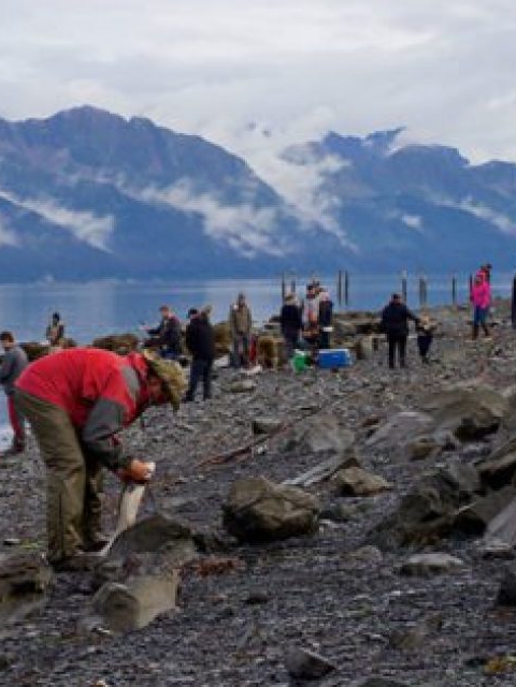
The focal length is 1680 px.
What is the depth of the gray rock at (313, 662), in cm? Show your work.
Endpoints: (284, 665), (335, 665)
Actual size ≈ 24.5 cm
Size in pixels = 335 − 284 = 51 px
Depth = focal length × actual size ÷ size in pixels = 1680 × 24.5 ÷ 51 = 807.1 cm
